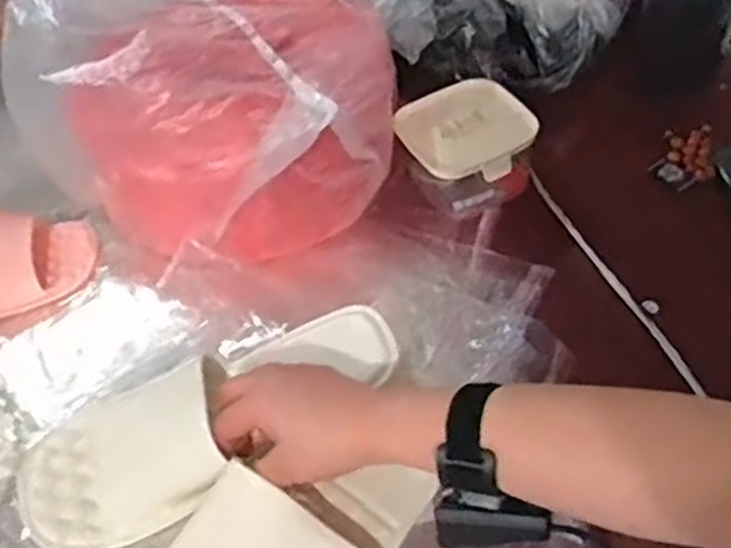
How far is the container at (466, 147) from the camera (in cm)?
73.5
